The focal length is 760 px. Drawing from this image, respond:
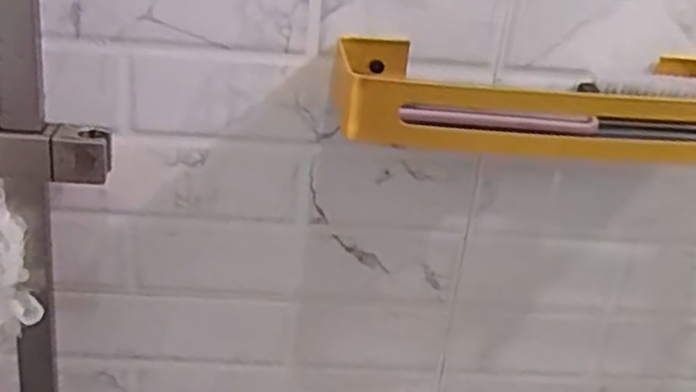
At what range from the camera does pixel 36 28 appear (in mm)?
538

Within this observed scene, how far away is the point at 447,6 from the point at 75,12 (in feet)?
0.940

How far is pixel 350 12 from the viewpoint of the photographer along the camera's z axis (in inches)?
23.48

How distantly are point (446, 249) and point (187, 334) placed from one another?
0.255 m

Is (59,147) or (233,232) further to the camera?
(233,232)

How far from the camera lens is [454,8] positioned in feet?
1.976

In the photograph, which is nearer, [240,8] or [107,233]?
[240,8]

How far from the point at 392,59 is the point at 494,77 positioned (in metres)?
0.087

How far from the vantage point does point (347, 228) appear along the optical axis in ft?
2.197

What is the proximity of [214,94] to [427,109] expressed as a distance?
0.184 meters

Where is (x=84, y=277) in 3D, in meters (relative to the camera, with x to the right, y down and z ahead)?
(-0.234, 0.072, 0.660)

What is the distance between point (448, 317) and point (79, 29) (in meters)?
0.410

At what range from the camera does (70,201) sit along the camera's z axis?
0.627 meters

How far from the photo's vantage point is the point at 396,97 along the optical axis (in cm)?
52.2

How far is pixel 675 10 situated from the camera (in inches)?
24.22

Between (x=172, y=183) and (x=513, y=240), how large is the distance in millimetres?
304

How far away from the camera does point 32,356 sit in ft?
2.069

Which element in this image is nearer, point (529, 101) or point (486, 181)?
point (529, 101)

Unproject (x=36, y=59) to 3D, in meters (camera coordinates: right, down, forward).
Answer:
(-0.227, -0.100, 0.547)

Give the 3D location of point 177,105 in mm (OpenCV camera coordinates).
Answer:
(-139, -73, 612)

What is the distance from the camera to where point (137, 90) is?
1.984 feet
